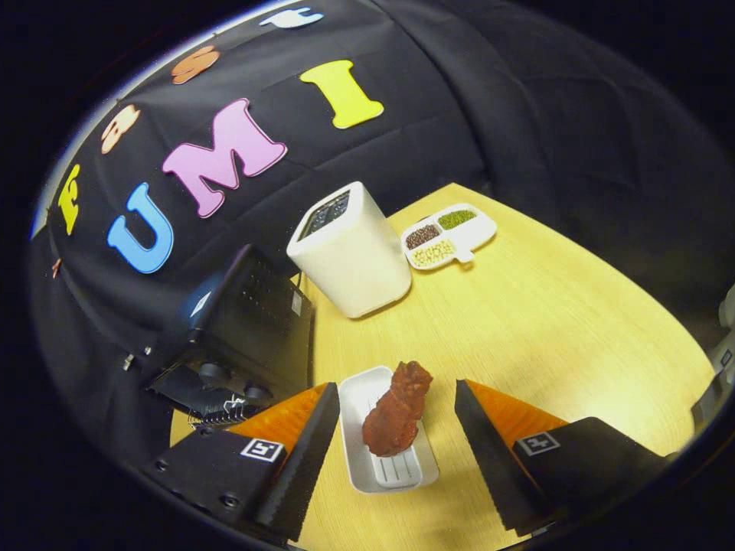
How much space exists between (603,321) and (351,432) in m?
0.255

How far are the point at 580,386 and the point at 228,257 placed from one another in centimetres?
88.2

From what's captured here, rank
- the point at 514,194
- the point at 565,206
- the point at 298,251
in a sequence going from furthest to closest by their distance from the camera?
1. the point at 514,194
2. the point at 565,206
3. the point at 298,251

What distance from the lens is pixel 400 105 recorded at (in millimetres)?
568

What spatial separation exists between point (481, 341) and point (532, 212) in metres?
0.687

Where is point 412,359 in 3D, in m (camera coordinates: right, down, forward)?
(0.046, 0.102, 0.249)

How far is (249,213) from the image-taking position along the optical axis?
0.676m

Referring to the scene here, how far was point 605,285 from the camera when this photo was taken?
0.512 ft

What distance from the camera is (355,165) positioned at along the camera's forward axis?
0.654 meters

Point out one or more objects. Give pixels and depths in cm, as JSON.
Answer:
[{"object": "wooden table", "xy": [544, 321], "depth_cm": 18.2}, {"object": "white tray", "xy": [364, 398], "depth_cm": 23.2}]

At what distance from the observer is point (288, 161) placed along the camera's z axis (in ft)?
2.025

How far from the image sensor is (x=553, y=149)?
0.451m

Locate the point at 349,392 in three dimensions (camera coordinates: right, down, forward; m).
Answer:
(-0.021, 0.140, 0.236)

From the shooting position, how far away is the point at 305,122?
0.564 meters

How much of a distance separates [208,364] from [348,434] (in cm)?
15.8

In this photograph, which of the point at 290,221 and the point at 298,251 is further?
the point at 290,221

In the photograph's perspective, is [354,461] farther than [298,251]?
No

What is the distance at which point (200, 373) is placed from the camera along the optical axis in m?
0.197
